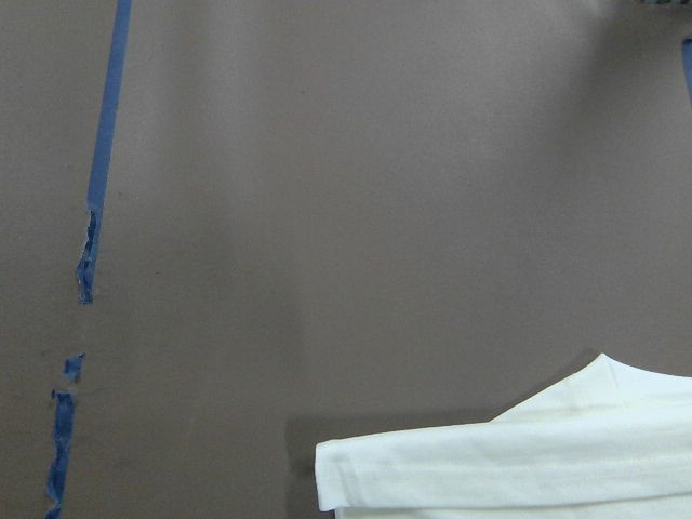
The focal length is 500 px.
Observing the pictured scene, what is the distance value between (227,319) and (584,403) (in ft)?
0.673

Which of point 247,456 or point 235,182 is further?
point 235,182

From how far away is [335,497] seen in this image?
0.258 metres

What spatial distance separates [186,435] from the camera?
0.860 feet

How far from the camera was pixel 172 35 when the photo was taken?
334 mm

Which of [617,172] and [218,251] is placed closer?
[218,251]

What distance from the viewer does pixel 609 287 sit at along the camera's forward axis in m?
0.305

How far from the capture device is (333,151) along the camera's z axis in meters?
0.318

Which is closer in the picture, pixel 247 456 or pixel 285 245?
pixel 247 456

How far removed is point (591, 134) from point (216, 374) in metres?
0.284

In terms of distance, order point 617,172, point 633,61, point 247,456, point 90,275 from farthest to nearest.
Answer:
point 633,61 → point 617,172 → point 90,275 → point 247,456

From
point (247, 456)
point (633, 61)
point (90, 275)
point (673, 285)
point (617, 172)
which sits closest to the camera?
point (247, 456)

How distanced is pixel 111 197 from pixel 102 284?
0.176 feet

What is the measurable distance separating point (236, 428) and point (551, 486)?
17.0 cm

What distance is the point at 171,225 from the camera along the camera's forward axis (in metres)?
0.295

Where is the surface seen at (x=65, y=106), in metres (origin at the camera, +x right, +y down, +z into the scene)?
(-0.175, -0.097, 0.313)

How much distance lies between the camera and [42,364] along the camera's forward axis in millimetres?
267

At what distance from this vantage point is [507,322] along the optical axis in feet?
0.963

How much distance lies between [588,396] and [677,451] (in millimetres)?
54

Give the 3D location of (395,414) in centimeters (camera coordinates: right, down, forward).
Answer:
(2.6, 8.3, 27.3)

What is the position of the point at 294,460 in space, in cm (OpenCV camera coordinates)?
(-2.7, 10.3, 26.2)

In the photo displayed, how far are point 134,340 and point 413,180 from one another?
188 mm

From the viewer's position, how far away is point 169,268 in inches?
11.33
